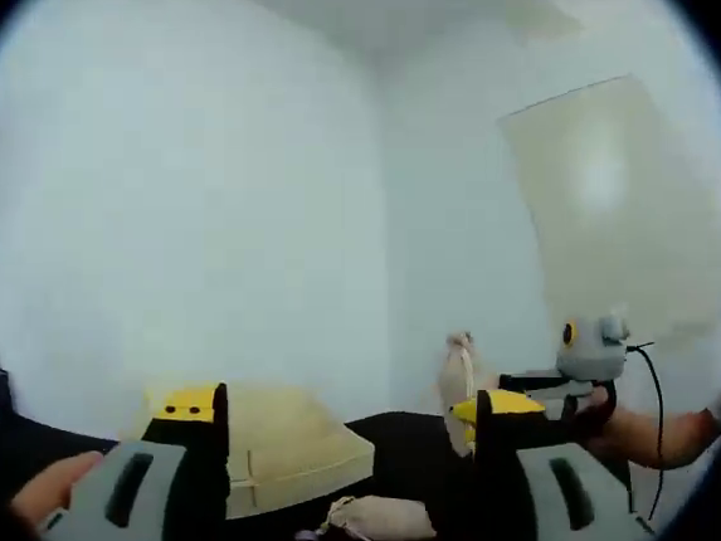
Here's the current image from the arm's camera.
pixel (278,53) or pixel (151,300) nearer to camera pixel (151,300)
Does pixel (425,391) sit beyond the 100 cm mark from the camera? no
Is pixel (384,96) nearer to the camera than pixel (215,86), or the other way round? pixel (215,86)
